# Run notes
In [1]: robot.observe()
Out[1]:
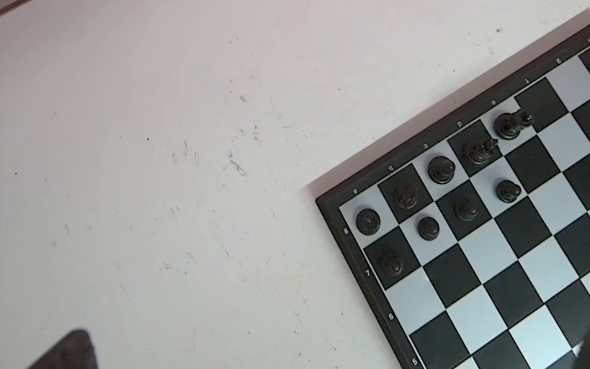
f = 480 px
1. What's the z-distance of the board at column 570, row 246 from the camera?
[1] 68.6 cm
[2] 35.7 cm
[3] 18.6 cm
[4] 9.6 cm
[2]
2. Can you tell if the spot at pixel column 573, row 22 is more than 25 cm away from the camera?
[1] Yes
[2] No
[1]
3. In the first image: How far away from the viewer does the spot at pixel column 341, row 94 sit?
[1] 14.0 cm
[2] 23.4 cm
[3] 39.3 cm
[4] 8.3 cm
[3]
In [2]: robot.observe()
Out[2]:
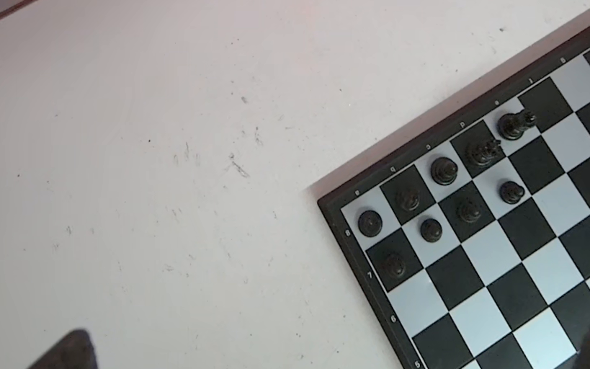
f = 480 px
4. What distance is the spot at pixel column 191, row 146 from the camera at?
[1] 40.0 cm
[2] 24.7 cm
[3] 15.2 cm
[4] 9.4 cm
[1]
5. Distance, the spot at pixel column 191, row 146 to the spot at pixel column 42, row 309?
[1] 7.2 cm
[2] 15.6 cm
[2]
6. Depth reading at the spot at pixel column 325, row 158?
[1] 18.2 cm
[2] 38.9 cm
[2]
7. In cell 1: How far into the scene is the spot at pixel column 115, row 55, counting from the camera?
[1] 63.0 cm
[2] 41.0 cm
[2]
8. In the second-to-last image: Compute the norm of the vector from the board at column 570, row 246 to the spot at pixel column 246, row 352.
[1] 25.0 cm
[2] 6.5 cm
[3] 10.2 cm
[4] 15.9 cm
[1]
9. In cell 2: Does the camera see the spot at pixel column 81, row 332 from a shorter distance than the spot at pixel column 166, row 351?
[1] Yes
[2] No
[1]
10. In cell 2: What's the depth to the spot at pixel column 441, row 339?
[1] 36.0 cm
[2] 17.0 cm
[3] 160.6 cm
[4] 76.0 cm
[1]
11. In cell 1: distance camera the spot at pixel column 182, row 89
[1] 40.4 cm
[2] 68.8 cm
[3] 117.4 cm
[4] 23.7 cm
[1]
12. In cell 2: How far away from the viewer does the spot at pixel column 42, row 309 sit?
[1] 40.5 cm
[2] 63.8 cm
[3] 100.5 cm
[1]
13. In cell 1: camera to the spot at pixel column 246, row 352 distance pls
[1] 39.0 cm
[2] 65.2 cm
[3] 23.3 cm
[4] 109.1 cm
[1]
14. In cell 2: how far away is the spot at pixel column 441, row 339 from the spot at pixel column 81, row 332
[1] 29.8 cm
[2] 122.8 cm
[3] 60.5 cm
[1]
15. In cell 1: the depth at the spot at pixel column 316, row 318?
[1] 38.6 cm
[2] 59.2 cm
[1]
